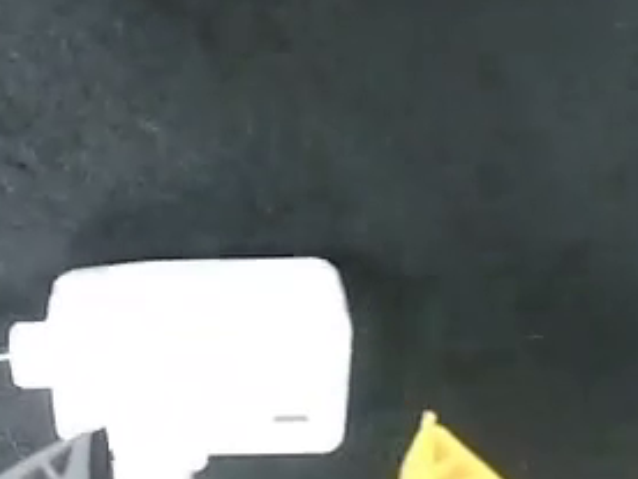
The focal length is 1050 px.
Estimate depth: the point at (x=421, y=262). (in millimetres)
194

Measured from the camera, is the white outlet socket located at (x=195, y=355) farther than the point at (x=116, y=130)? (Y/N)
N

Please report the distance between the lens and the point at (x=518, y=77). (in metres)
0.189

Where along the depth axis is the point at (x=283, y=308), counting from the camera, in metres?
0.146

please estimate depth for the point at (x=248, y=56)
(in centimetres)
18.2

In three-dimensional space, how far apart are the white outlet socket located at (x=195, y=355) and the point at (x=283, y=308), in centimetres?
1.4

